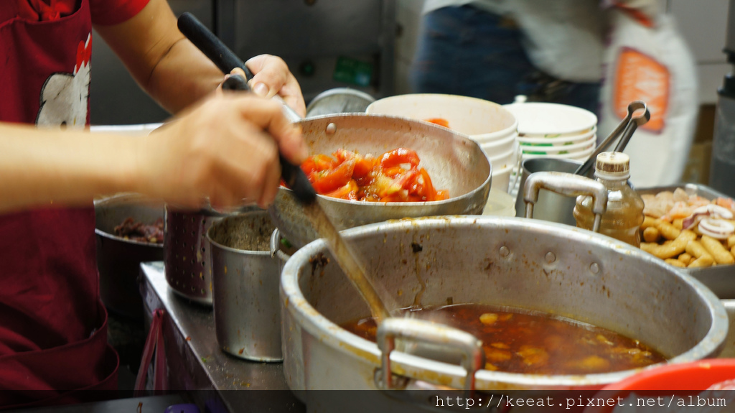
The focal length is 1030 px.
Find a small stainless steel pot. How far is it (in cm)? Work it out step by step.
Pixel: (377, 139)
Edges: (278, 192), (485, 159)
Size in pixels = √((485 − 278)² + (192 − 159)²) = 210 px
Real size ≈ 23.6 cm
Distance = focal length × real size / size in pixels = 1030 × 23.6 / 210 = 115.8 cm
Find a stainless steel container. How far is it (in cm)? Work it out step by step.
Pixel: (487, 279)
Edges: (281, 300), (710, 293)
Size in pixels = √((710 − 281)² + (300 − 293)²) = 429 px
Real size ≈ 41.8 cm
Distance = focal length × real size / size in pixels = 1030 × 41.8 / 429 = 100.4 cm
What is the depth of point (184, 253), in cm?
121.3
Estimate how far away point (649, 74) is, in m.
1.621
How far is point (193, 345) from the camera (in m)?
1.150
